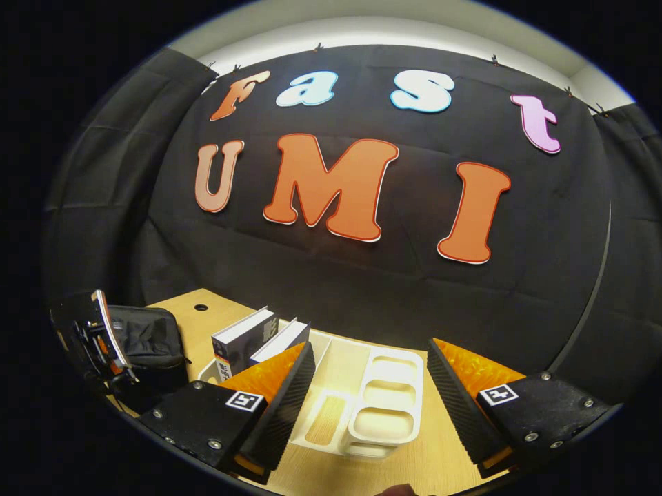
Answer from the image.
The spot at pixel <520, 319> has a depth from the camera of 0.461 m.
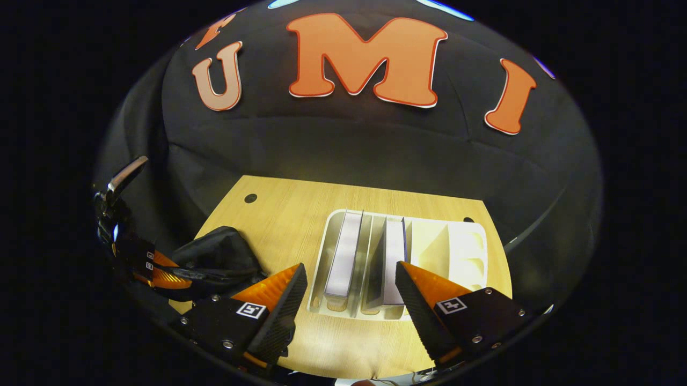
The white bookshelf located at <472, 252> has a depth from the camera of 0.262 m.
